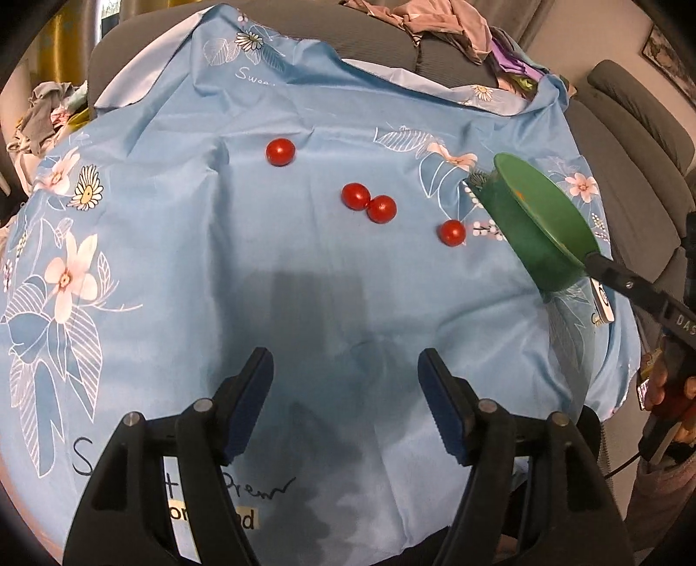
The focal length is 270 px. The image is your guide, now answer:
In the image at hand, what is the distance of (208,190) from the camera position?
0.627 feet

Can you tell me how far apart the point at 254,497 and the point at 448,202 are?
33.7 centimetres

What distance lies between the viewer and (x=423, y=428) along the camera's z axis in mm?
153

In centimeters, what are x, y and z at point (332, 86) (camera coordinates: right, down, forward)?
(-3.6, -41.0, 44.1)

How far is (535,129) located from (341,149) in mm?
692

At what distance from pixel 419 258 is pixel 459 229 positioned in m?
0.057

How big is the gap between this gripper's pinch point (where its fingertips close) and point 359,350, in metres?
0.053

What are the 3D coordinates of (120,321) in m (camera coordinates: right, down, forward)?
(-0.171, 0.028, 0.143)

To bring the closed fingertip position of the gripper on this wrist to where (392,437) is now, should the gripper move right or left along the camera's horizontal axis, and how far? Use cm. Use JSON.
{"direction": "right", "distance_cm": 2.7}

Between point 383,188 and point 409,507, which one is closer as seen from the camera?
point 409,507

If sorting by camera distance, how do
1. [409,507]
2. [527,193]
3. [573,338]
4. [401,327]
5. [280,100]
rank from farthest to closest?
[527,193] → [280,100] → [573,338] → [401,327] → [409,507]

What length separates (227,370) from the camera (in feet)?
0.432

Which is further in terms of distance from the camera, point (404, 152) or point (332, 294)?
point (404, 152)

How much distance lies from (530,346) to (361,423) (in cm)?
18.0

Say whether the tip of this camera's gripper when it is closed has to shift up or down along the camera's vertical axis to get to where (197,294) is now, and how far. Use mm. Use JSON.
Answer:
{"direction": "up", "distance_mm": 28}

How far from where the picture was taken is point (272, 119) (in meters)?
0.269

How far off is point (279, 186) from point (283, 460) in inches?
9.33

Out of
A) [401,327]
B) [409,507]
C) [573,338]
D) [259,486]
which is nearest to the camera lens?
[259,486]

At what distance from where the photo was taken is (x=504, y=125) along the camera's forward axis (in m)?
0.532

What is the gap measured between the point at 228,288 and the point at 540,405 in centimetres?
28.8

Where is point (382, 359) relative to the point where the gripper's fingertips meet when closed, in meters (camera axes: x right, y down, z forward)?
(0.023, 0.016, 0.046)

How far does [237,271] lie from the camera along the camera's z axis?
0.190 meters

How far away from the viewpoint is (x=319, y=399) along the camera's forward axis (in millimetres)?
146

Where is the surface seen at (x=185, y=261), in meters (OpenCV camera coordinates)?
(-0.127, -0.018, 0.178)

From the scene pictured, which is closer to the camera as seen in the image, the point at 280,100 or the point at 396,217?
the point at 396,217

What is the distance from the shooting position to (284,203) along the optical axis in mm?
241

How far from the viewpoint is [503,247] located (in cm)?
24.6
